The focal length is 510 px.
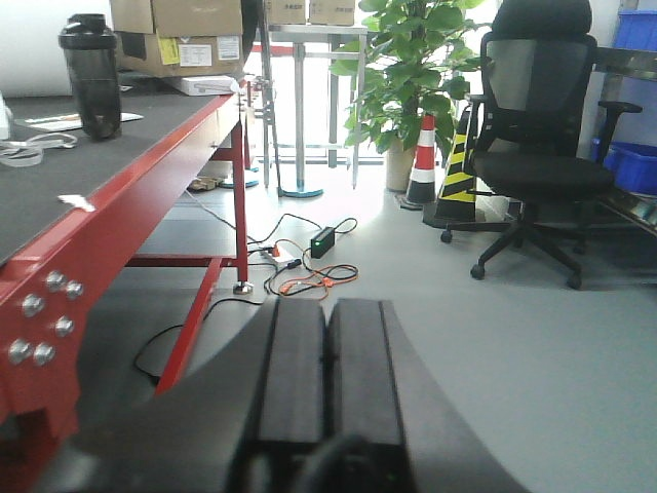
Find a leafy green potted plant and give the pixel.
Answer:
(410, 72)

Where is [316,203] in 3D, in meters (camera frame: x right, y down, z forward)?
(0.004, -0.116, 3.124)

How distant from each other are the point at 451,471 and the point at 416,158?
3.103m

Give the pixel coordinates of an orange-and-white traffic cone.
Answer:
(423, 162)

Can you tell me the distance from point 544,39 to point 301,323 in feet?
8.720

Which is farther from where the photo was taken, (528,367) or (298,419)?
(528,367)

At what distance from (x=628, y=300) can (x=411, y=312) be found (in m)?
0.949

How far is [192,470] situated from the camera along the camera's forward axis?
6.1cm

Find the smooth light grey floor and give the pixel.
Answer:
(534, 370)

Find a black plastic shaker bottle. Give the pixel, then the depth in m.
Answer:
(90, 74), 0.862 m

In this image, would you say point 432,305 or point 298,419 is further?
point 432,305

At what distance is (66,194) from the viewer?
640mm

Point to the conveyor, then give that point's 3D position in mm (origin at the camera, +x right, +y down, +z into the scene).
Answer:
(40, 195), at (-340, -33, 630)

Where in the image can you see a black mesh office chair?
(534, 154)

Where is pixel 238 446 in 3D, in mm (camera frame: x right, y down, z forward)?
(-10, 30, 68)

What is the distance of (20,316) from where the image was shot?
413 mm

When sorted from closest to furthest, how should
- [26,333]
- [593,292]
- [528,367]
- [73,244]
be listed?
1. [26,333]
2. [73,244]
3. [528,367]
4. [593,292]

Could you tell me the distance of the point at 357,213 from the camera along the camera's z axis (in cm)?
295.4

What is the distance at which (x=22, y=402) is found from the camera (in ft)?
1.365

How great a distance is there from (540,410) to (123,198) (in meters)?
1.358

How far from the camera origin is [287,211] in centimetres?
300.9

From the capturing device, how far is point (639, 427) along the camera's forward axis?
1.448 meters

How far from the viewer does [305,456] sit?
75mm
